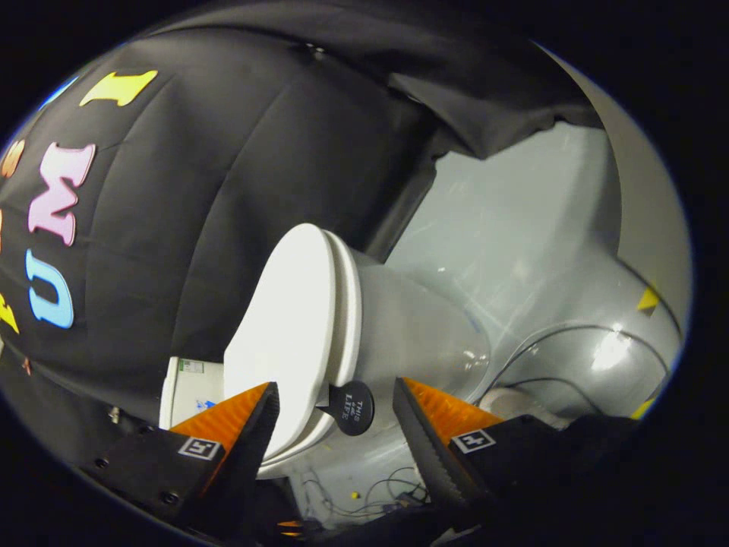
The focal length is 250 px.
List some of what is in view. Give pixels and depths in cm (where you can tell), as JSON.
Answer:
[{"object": "black cloth wall", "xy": [206, 190], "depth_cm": 48.9}, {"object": "grey floor", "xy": [509, 221], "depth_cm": 42.8}, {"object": "toilet lid", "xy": [290, 318]}]

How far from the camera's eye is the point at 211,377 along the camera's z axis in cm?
42.9

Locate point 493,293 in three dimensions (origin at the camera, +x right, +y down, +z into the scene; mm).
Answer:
(248, 41, 431)

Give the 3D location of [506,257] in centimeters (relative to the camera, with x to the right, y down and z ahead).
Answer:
(27.3, -3.6, 42.3)

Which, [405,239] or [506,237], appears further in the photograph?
[405,239]

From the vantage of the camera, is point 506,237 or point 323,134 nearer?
point 506,237

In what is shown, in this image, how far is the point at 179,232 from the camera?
50.6 cm

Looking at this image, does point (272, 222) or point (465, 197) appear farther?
point (272, 222)

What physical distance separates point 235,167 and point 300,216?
0.759ft

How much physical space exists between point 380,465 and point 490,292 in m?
0.467

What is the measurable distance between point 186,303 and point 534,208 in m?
0.921

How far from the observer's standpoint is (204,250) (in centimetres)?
56.0

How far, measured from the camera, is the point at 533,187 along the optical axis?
38.0cm

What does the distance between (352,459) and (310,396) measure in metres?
0.489

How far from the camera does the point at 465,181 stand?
1.763 feet

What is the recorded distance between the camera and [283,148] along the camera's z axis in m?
0.519

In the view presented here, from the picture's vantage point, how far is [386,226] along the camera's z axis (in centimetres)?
73.6

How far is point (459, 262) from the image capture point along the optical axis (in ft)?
1.674
